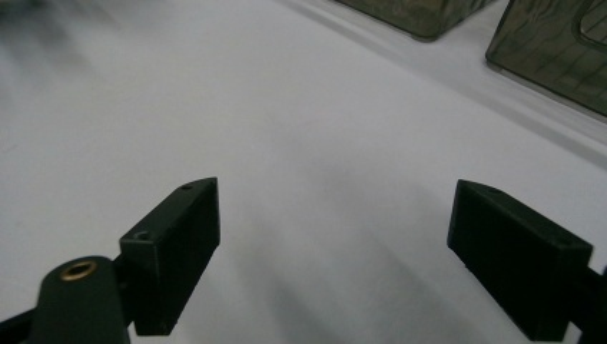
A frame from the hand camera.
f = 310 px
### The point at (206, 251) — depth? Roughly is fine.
8 cm or so.

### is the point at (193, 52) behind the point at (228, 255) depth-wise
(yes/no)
yes

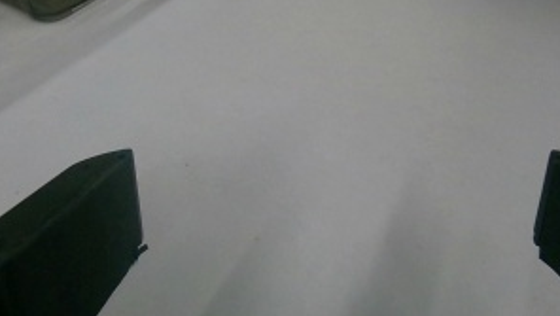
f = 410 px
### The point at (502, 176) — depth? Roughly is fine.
17 cm or so.

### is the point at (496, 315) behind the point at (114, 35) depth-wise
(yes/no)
no

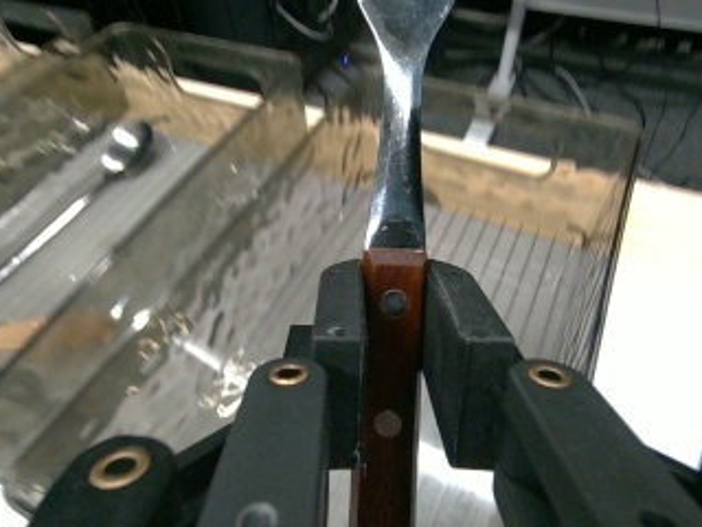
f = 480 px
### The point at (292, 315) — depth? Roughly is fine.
26 cm or so.

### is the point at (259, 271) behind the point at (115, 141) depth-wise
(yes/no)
no

